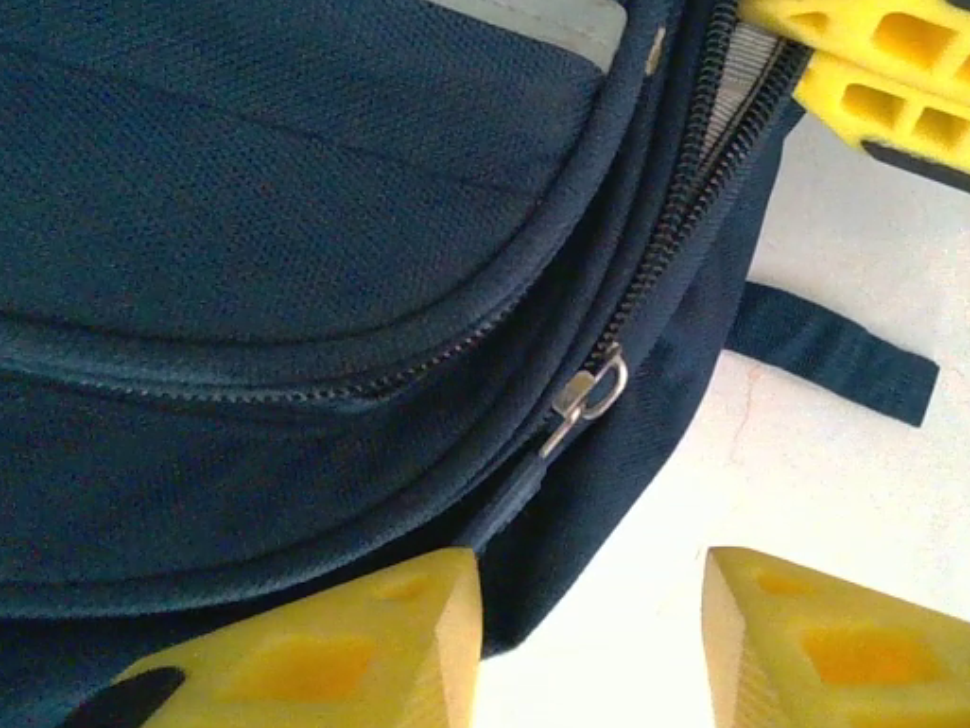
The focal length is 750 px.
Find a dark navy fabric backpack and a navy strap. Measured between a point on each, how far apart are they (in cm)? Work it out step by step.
Dark navy fabric backpack: at (375, 157), depth: about 10.1 cm
Navy strap: at (781, 329), depth: about 24.3 cm
Gap across the image: about 9.8 cm
Depth gap = 24.3 - 10.1 = 14.2 cm
Straight-line distance = sqrt(gap across the image^2 + depth gap^2) = sqrt(9.8^2 + 14.2^2) = 17.3 cm
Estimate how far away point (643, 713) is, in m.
0.234
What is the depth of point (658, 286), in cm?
11.8
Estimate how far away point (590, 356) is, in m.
0.117
